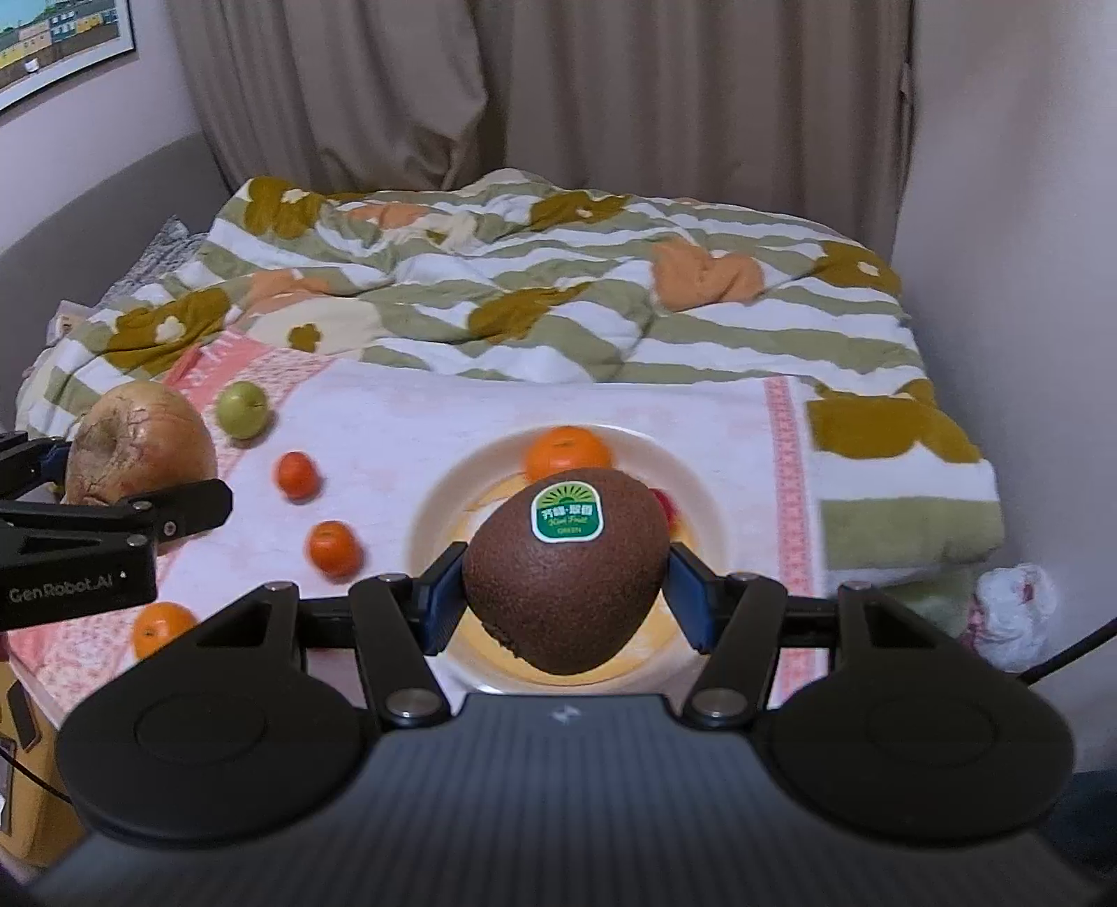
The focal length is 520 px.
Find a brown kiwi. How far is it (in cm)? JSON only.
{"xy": [564, 571], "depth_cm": 11.4}
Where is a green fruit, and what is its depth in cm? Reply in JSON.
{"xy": [242, 409], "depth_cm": 41.1}
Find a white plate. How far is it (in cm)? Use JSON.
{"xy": [447, 488], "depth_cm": 34.5}
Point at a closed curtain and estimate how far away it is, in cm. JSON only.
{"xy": [530, 91], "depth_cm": 120.4}
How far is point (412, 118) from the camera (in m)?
1.213
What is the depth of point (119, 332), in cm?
82.8
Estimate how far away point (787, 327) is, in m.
0.814
